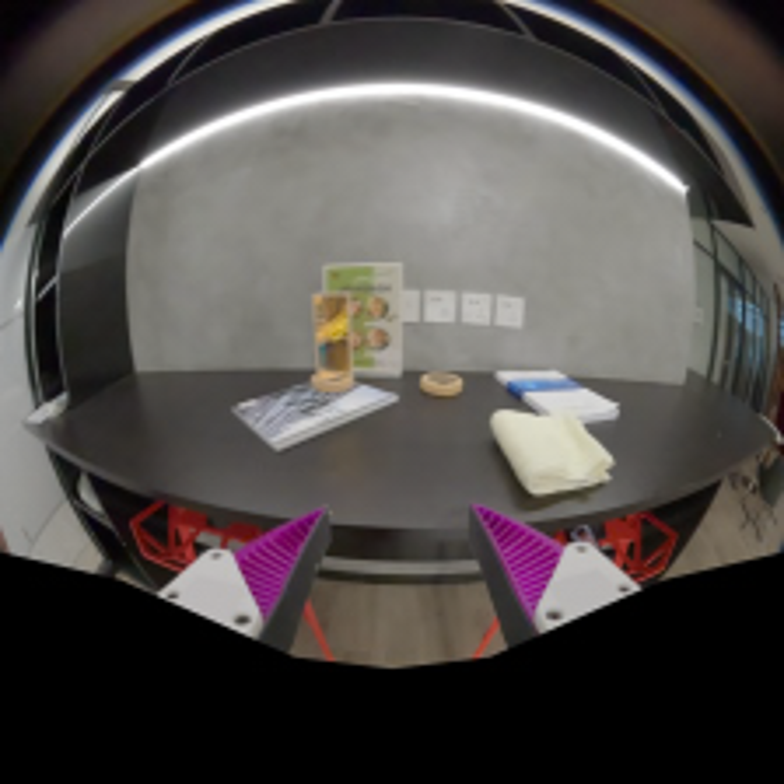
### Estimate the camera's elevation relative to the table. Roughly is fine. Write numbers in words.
eleven inches

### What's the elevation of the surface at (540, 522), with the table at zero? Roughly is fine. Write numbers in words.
zero inches

